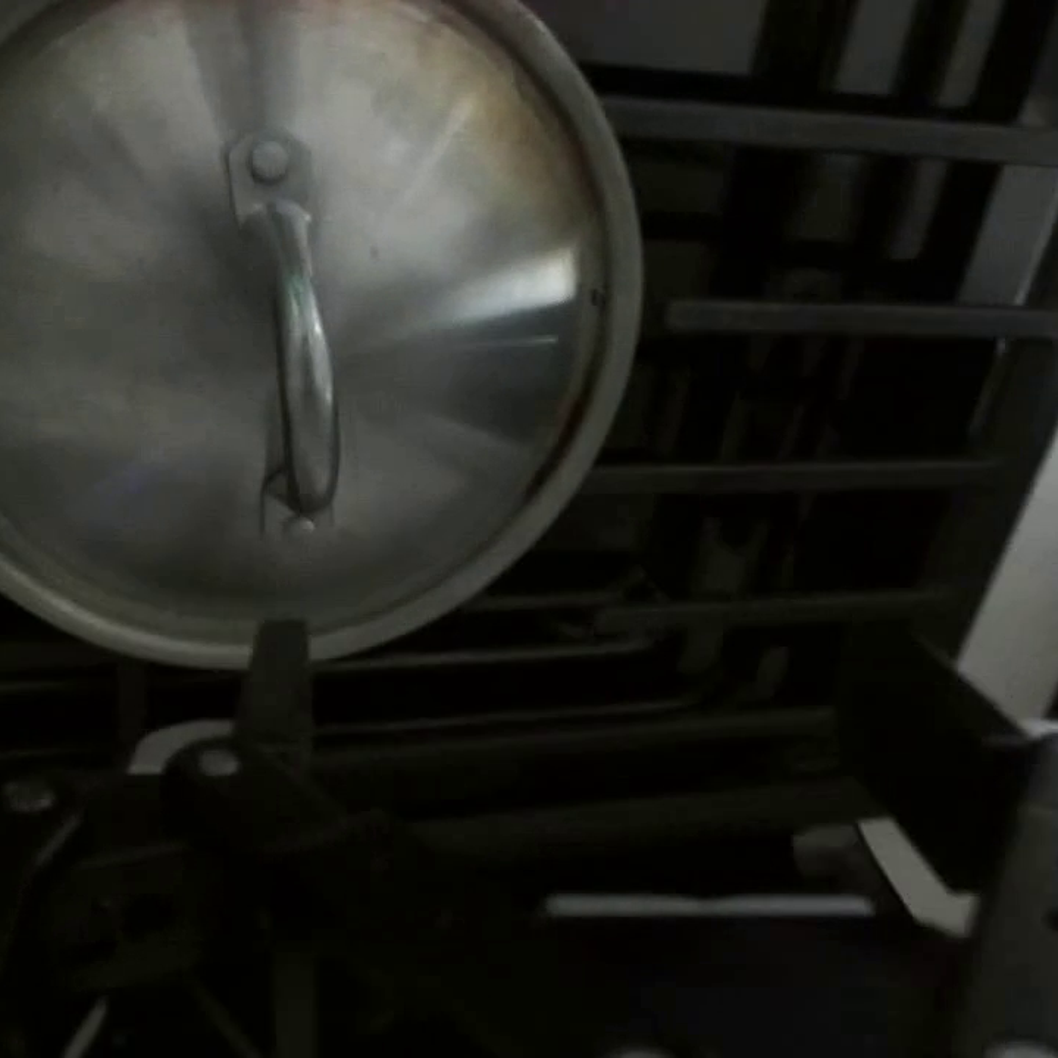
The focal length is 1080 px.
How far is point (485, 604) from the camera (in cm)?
35.2
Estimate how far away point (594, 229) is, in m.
0.271
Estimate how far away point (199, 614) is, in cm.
30.0
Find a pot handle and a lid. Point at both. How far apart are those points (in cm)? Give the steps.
Pot handle: at (269, 163), depth ≈ 24.3 cm
Lid: at (249, 254), depth ≈ 25.5 cm
Difference in the image plane ≈ 1.9 cm
Depth difference = 25.5 − 24.3 = 1.2 cm
Straight-line distance = √(difference in the image plane² + depth difference²) = √(1.9² + 1.2²) = 2.2 cm
